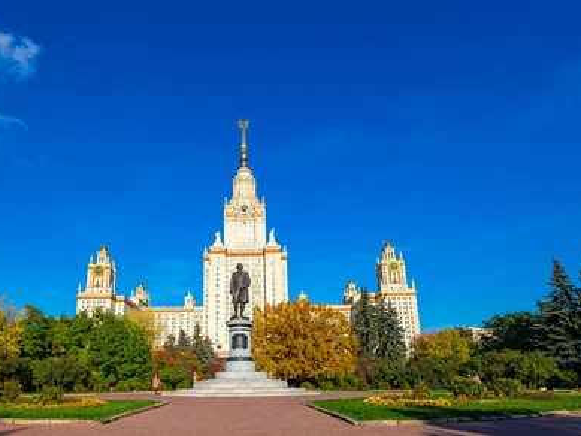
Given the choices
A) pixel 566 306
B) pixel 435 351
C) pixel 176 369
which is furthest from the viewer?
pixel 435 351

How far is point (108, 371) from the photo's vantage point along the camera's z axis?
124 ft

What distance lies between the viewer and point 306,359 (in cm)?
3849

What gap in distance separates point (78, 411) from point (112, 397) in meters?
11.6

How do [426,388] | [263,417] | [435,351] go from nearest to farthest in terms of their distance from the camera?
[263,417]
[426,388]
[435,351]

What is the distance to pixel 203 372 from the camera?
183 ft

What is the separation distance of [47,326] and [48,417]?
101 ft

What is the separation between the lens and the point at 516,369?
3762 centimetres

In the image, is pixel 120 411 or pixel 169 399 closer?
pixel 120 411

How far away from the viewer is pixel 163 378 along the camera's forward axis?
36.9m

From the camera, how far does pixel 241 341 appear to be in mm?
29965

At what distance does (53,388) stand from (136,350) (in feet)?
73.6

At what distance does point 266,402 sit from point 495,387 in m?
8.80

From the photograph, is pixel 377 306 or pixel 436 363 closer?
pixel 436 363

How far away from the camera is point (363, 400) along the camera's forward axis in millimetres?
19719

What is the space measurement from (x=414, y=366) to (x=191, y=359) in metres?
30.3

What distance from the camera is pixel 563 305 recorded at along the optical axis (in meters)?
45.5

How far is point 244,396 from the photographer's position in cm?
2433

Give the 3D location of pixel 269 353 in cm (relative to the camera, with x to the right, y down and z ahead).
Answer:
(-172, 1063, 4035)

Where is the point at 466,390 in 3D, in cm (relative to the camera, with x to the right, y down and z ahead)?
(635, 629, 1948)

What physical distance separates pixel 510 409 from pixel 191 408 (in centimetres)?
997

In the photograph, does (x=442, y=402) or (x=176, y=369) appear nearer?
(x=442, y=402)

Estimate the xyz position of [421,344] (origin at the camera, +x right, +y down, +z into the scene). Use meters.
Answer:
(19.71, 19.21, 80.51)
